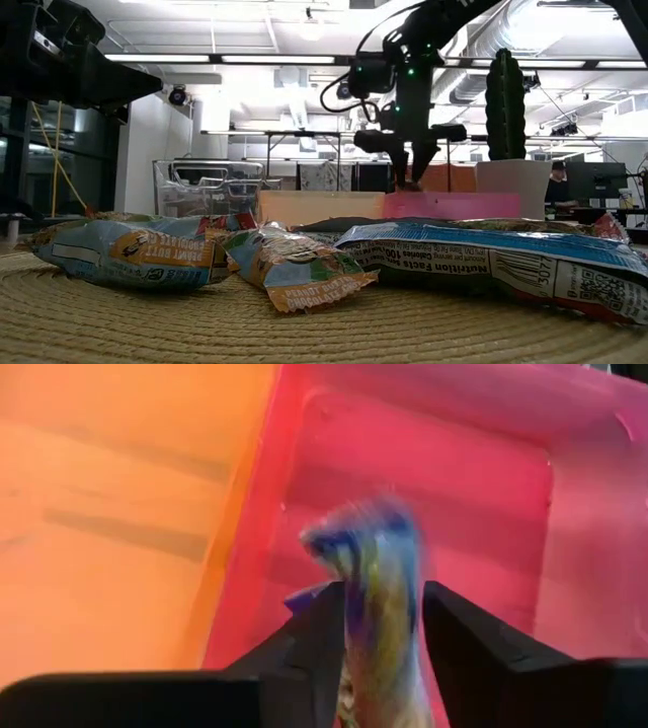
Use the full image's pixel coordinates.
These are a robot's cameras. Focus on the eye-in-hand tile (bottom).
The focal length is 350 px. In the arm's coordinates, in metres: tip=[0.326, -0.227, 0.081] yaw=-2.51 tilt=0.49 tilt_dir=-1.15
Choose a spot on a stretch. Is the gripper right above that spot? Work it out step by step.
Stretch: at (377, 629)
Spot straight below the gripper: (382, 593)
Gap right in the image ~ -0.001 m
Gap up in the image ~ -0.012 m
Image right, in the arm's axes = (cos(yaw), sin(yaw)) = (cos(-2.51), sin(-2.51)) = (-0.807, -0.590)
Image up, in the arm's axes = (-sin(yaw), cos(yaw)) = (0.590, -0.807)
Move = gap right * image right + gap up * image up = -0.001 * (-0.807, -0.590) + (-0.012) * (0.590, -0.807) = (-0.006, 0.010) m
Target = tip + move = (0.326, -0.227) + (-0.006, 0.010) = (0.320, -0.217) m
Distance to move = sqrt((-0.006)**2 + 0.010**2) = 0.012 m
Lined up (within 0.02 m)? 0.012 < 0.02, so yes
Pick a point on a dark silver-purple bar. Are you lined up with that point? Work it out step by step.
Dark silver-purple bar: at (375, 561)
Spot straight below the gripper: (382, 593)
Gap right in the image ~ -0.002 m
Gap up in the image ~ 0.010 m
Image right, in the arm's axes = (cos(yaw), sin(yaw)) = (cos(-2.51), sin(-2.51)) = (-0.807, -0.590)
Image up, in the arm's axes = (-sin(yaw), cos(yaw)) = (0.590, -0.807)
Move = gap right * image right + gap up * image up = -0.002 * (-0.807, -0.590) + 0.010 * (0.590, -0.807) = (0.008, -0.007) m
Target = tip + move = (0.326, -0.227) + (0.008, -0.007) = (0.334, -0.234) m
Distance to move = sqrt(0.008**2 + (-0.007)**2) = 0.011 m
Lined up (within 0.02 m)? 0.011 < 0.02, so yes
